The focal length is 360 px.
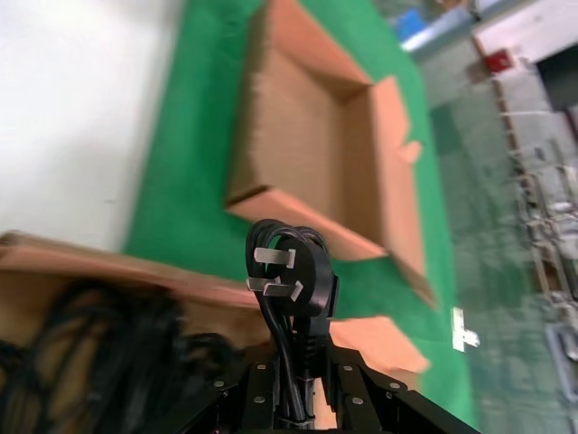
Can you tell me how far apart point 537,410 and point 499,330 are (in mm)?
735

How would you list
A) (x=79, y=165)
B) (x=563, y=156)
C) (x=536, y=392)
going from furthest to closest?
(x=563, y=156)
(x=536, y=392)
(x=79, y=165)

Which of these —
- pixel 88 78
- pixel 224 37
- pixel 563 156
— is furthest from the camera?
pixel 563 156

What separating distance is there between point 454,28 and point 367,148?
6354 millimetres

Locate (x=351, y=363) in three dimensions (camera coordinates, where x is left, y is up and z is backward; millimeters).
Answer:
(-22, -51, -124)

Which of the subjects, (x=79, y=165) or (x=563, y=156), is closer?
(x=79, y=165)

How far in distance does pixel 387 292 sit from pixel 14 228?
39.4 centimetres

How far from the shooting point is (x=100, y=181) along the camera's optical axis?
0.770ft

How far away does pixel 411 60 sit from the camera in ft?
2.704

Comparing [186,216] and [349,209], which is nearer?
[186,216]

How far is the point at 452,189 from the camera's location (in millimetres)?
3410

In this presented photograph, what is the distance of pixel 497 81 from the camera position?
5676 millimetres

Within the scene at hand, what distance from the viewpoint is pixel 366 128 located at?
45.3cm

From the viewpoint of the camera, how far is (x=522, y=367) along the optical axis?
10.234ft

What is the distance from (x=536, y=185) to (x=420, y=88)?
507.0 cm

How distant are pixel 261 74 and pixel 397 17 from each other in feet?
14.025

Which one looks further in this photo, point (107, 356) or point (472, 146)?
point (472, 146)

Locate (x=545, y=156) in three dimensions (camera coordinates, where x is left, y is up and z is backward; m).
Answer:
(-3.639, 0.877, -4.986)

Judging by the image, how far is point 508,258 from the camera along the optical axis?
3849 millimetres

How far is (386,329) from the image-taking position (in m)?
0.312

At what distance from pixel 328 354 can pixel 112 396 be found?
0.117m

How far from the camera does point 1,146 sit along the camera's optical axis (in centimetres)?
20.0

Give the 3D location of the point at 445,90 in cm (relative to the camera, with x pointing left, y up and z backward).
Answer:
(-190.8, 156.9, -432.3)
